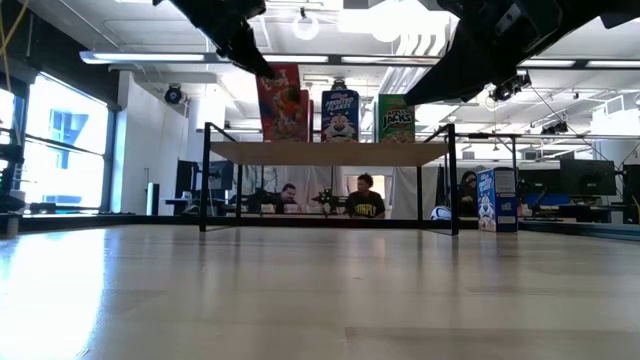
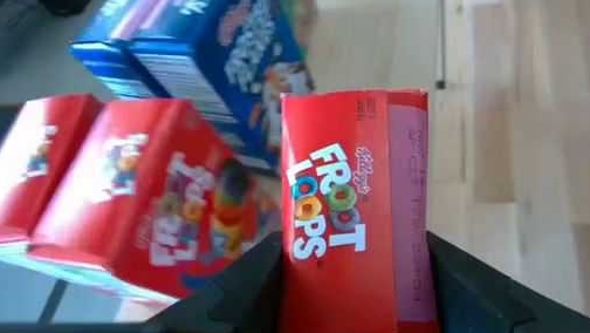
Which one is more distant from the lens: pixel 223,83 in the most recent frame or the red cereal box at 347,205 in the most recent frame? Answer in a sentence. I'd go with pixel 223,83 in the most recent frame.
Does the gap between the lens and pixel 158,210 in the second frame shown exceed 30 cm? no
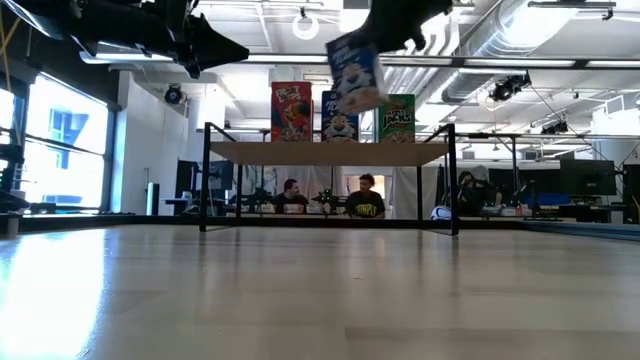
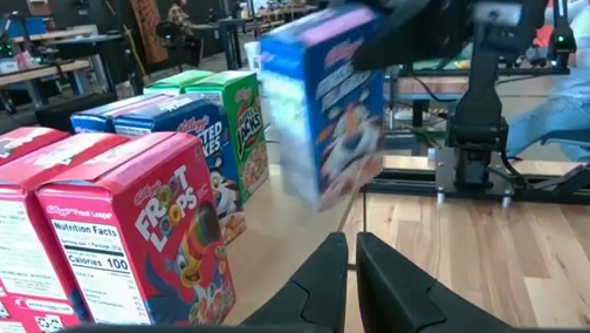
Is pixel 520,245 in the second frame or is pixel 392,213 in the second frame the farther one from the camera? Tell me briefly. Probably pixel 520,245 in the second frame.
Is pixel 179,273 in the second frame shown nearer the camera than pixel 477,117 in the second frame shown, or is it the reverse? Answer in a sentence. Pretty sure it's pixel 179,273 in the second frame shown.
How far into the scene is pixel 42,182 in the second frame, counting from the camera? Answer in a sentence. It's roughly 15.5 cm from the lens.
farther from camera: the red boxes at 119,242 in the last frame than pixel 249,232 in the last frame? no
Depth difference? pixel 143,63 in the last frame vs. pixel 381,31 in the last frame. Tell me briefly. Looks like 433.4 cm.
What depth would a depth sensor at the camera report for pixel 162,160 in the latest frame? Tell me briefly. 18.8 cm.
